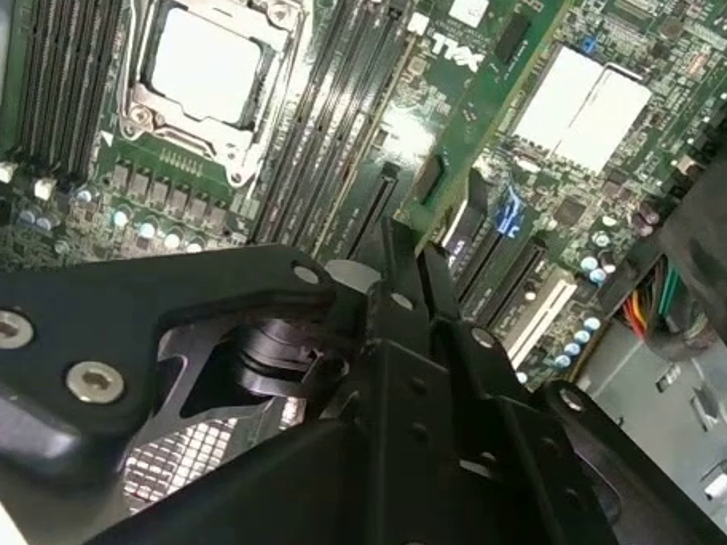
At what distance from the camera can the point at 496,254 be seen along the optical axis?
31.5 cm

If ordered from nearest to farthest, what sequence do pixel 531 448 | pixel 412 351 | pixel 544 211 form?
pixel 531 448
pixel 412 351
pixel 544 211

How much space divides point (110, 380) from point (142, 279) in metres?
0.023

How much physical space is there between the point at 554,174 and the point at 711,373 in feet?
0.364

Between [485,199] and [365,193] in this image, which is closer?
[485,199]

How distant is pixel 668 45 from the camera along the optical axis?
10.49 inches

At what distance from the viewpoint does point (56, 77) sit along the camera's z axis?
29.7 centimetres

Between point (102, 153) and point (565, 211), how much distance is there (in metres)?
0.230

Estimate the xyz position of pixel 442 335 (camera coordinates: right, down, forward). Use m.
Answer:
(0.017, 0.014, 0.135)

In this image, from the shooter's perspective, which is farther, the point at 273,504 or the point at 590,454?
the point at 590,454

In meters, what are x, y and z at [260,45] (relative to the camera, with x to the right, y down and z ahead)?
(-0.045, -0.099, 0.279)

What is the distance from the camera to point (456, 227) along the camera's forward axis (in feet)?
0.795

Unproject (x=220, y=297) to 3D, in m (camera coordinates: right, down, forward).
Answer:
(-0.023, 0.004, 0.100)

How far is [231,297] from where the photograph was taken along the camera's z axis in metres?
0.101

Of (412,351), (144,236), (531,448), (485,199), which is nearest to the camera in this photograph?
(531,448)

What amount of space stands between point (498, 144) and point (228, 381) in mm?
218

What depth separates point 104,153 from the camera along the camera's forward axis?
31.7 cm

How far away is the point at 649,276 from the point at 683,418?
0.071 m

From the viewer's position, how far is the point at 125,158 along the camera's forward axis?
1.038 feet

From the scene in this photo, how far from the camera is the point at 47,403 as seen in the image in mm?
68

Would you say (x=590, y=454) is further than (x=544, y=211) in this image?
No

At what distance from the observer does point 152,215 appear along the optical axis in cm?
33.1

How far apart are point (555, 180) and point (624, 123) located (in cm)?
4.0
